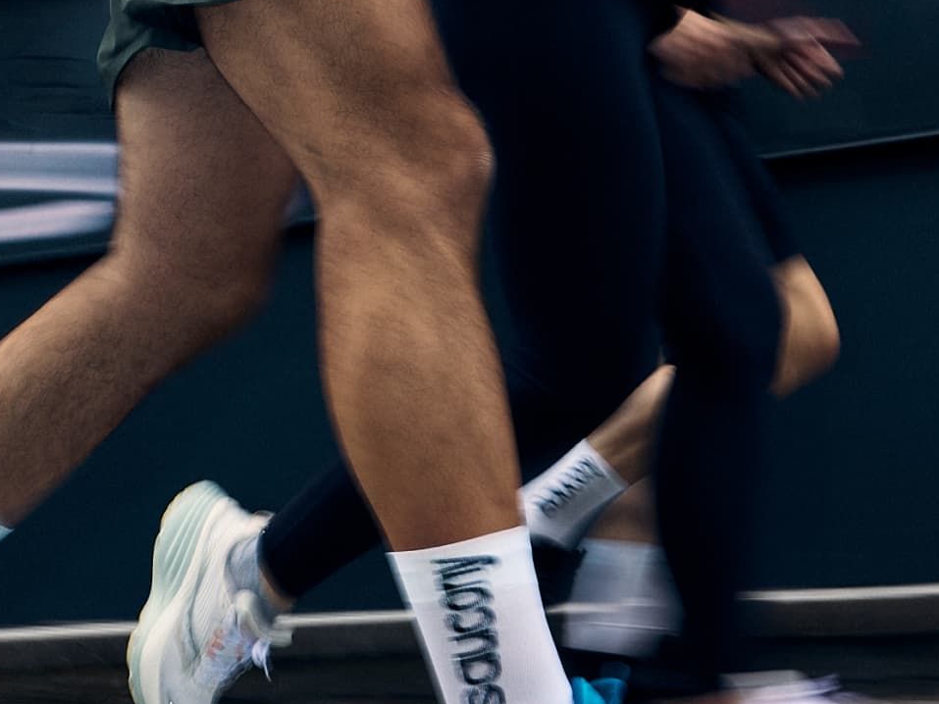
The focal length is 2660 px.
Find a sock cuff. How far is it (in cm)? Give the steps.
Position in the image: (483, 549)
Edge pixels: (393, 576), (532, 549)
Apparent size = sqrt((532 - 393)^2 + (576 - 549)^2) = 142 px
Physical size: about 9.2 cm
Distance = focal length * physical size / apparent size = 2660 * 9.2 / 142 = 172.3 cm
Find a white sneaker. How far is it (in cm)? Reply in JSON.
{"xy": [194, 619], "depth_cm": 224.6}
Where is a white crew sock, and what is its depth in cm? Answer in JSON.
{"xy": [490, 667], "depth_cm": 173.8}
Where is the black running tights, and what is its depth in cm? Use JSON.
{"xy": [600, 275], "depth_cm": 214.7}
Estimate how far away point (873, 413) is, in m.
3.02
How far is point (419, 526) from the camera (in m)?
1.74
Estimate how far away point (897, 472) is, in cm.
302.0
